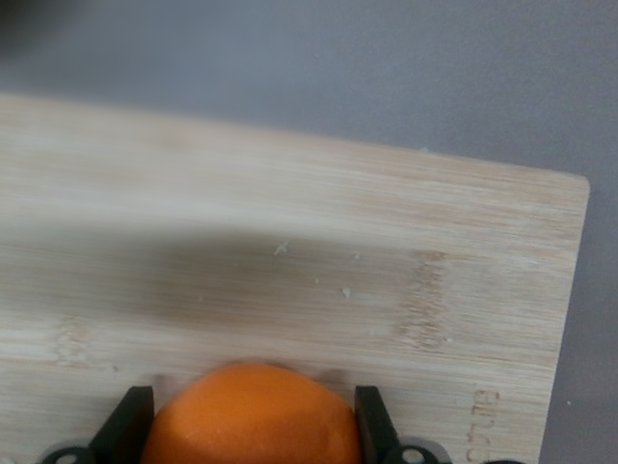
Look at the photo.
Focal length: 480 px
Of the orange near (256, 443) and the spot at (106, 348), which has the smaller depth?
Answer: the orange near (256, 443)
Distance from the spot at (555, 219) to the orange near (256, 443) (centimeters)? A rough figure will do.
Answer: 13 centimetres
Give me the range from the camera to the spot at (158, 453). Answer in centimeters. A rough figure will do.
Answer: 13 centimetres
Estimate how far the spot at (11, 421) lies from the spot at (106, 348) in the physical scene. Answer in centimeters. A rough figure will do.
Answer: 4 centimetres
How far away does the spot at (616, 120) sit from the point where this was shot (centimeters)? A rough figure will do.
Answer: 19 centimetres
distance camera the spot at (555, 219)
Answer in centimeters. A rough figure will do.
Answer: 18 centimetres
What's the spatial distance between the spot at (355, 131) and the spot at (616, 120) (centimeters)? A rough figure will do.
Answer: 10 centimetres
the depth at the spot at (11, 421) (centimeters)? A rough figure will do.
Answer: 16 centimetres
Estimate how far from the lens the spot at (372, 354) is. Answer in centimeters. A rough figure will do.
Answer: 18 centimetres
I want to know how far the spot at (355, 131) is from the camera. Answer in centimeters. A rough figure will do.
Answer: 18 centimetres
